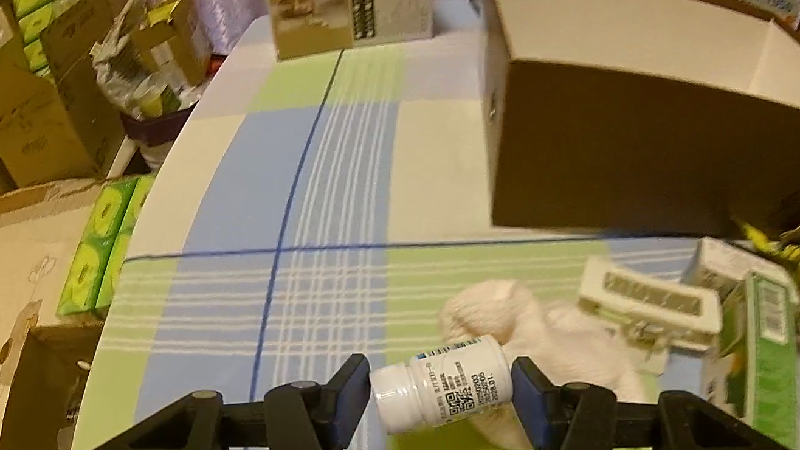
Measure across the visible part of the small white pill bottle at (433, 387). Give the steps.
Real size ≈ 4.2 cm
Edges: (376, 404), (508, 367)
Size in the image = √((508 - 376)² + (404 - 367)²) = 137 px
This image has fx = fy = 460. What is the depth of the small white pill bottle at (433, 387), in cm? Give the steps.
Distance = focal length · real size / size in the image = 460 · 4.2 / 137 = 14.1 cm
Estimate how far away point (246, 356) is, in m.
0.234
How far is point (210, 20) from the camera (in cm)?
120.2
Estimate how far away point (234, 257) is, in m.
0.280
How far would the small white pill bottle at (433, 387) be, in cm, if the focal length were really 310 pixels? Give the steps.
Distance = focal length · real size / size in the image = 310 · 4.2 / 137 = 9.5 cm
